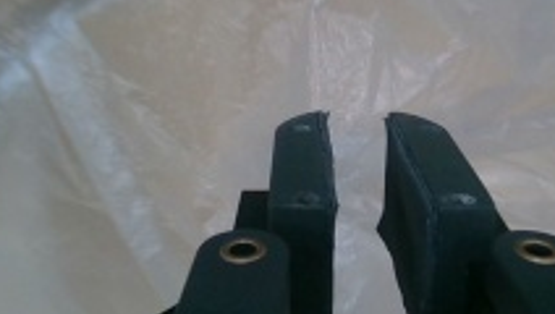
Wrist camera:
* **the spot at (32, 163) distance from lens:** 326 mm.
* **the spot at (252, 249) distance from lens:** 74 mm.
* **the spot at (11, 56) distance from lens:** 362 mm.
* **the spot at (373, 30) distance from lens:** 324 mm.
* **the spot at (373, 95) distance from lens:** 306 mm.
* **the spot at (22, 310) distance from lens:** 297 mm.
